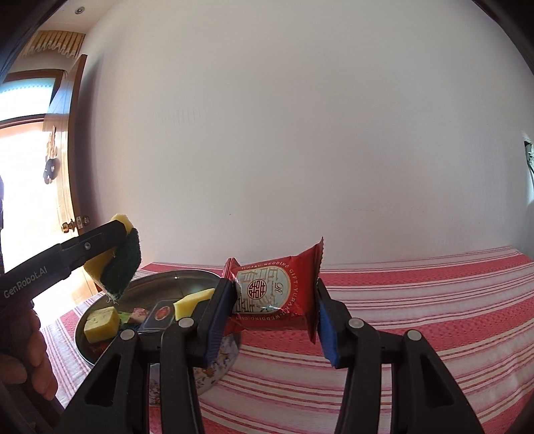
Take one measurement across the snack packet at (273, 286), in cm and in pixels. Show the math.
Physical size ≈ 4.4 cm
Endpoints: (235, 284), (315, 290)
Size in the image = sqrt((315 - 235)^2 + (290 - 284)^2) = 80 px
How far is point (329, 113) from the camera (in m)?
0.344
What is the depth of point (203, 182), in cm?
48.1
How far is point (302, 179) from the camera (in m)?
0.402
